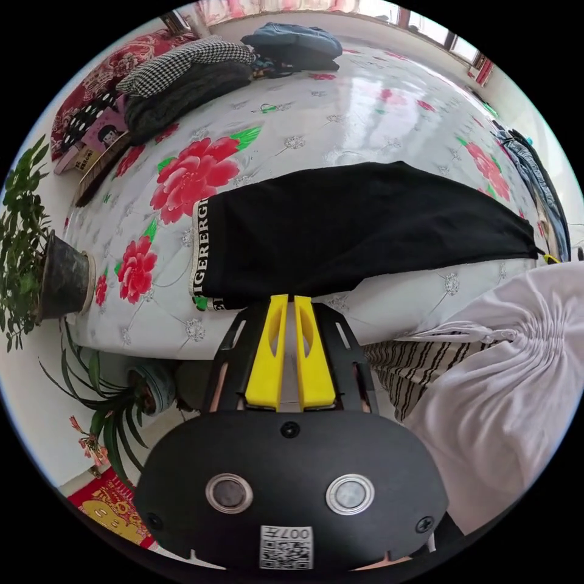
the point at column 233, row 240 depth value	229 millimetres.
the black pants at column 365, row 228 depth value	223 millimetres.
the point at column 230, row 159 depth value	255 millimetres.
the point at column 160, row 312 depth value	249 millimetres.
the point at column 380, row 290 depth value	224 millimetres.
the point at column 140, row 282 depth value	259 millimetres.
